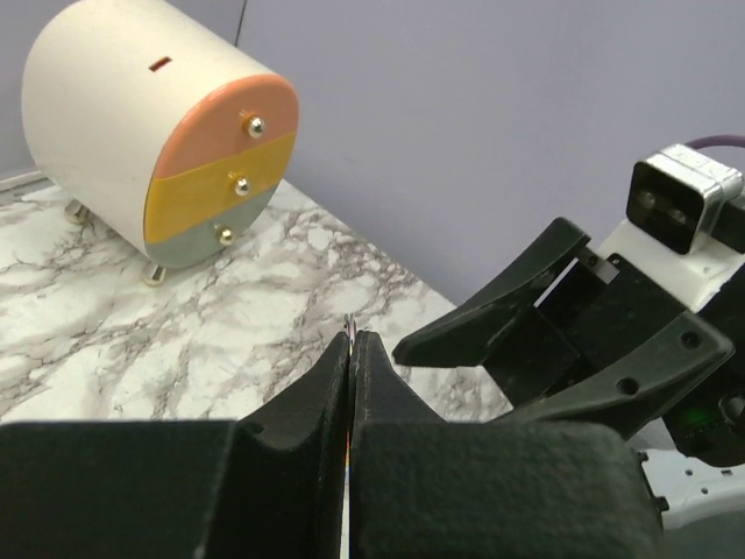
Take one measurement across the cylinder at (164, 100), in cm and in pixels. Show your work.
True size ≈ 22.2 cm
Opposite edges: (93, 212), (209, 32)
Size in pixels = √((209 − 93)² + (212 − 32)²) = 214 px
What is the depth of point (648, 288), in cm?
22.2
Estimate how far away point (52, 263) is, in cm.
49.9
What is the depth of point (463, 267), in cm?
77.2
